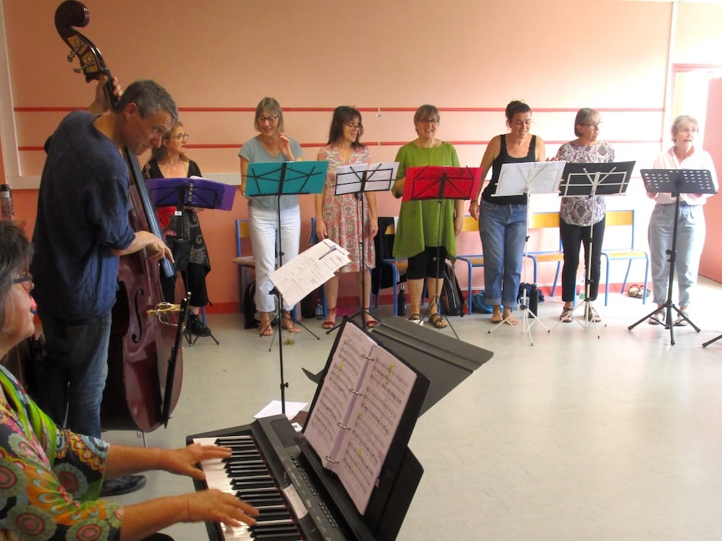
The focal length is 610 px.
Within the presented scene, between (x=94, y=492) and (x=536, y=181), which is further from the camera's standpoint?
(x=536, y=181)

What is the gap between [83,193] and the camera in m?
1.92

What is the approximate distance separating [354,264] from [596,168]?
70.7 inches

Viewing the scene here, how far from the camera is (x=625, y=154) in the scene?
548 centimetres

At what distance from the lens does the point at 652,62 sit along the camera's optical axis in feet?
17.6

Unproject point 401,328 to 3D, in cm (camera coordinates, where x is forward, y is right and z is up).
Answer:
(157, 11, -15)

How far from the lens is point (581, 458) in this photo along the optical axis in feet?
8.49

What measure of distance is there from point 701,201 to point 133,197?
3.95 metres

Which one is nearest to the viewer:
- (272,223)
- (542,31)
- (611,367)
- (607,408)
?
(607,408)

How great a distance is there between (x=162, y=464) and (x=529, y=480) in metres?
1.60

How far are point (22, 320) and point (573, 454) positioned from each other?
2.27m

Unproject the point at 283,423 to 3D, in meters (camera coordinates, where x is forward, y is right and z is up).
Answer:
(1.53, -0.19, -0.38)

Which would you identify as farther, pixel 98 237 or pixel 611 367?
pixel 611 367

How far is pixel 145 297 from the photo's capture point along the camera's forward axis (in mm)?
2300

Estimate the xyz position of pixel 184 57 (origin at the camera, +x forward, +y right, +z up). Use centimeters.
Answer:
(477, -137, 165)

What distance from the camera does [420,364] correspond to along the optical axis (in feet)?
4.44

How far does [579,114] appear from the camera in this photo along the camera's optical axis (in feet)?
14.3

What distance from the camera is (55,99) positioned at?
4666 millimetres

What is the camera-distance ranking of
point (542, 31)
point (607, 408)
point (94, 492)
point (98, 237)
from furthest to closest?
1. point (542, 31)
2. point (607, 408)
3. point (98, 237)
4. point (94, 492)

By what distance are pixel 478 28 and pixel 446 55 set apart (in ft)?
1.17

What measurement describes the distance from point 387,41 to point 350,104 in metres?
0.59

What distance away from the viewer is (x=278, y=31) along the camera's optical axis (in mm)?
4868
